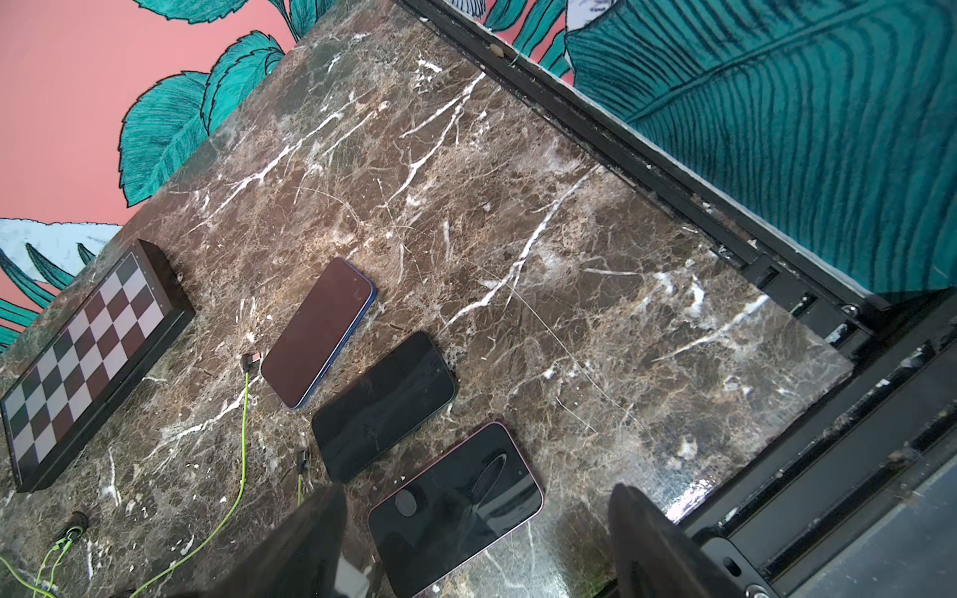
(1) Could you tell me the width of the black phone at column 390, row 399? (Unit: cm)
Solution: ~7.1cm
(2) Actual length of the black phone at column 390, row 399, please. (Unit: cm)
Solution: ~14.8cm
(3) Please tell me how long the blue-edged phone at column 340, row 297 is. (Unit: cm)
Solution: ~14.6cm
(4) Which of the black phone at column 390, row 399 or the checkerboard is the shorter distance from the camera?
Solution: The black phone
